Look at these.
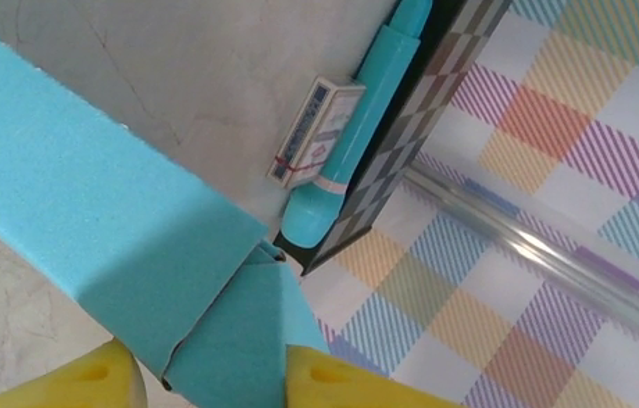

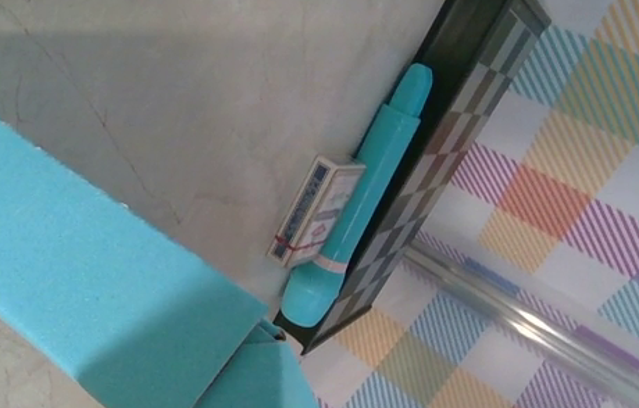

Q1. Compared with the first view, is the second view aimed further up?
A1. Yes

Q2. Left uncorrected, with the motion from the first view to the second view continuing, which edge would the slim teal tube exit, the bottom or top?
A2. Bottom

